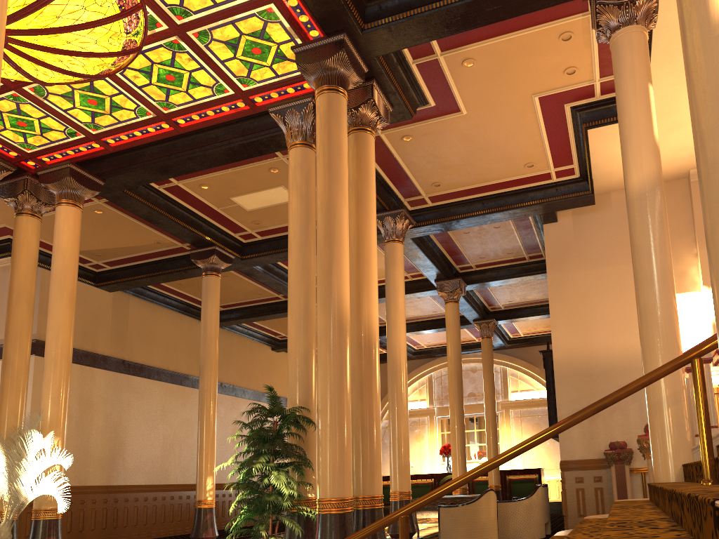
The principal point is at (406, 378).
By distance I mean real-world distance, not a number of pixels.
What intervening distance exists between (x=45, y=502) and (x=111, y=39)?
584cm

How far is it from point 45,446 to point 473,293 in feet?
37.7

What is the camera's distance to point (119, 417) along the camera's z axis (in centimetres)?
1457

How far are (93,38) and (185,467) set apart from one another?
1211 cm

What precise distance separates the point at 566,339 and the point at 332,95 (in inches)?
255

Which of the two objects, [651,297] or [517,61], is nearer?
[651,297]

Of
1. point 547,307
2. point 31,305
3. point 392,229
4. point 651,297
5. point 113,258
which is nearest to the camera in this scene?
point 651,297

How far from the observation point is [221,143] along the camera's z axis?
873 cm

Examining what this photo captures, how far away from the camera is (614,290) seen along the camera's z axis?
1123 cm

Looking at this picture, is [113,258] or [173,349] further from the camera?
[173,349]

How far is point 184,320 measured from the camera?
1711 cm

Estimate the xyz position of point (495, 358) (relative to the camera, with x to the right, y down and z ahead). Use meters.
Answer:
(3.29, -0.72, 22.97)

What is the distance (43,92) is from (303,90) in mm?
3312

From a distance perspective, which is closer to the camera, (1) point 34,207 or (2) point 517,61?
(2) point 517,61

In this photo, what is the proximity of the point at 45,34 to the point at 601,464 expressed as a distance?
32.4ft

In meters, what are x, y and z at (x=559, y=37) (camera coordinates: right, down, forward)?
(1.75, -4.07, 7.28)

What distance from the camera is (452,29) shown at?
6.66 metres

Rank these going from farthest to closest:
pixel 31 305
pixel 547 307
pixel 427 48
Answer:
pixel 547 307, pixel 31 305, pixel 427 48

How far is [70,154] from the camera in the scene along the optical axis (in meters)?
9.26

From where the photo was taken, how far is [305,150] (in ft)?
25.6

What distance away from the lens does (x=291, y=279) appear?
750 centimetres

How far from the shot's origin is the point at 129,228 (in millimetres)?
11920

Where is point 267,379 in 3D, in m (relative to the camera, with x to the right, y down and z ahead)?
(-4.80, 0.04, 20.99)
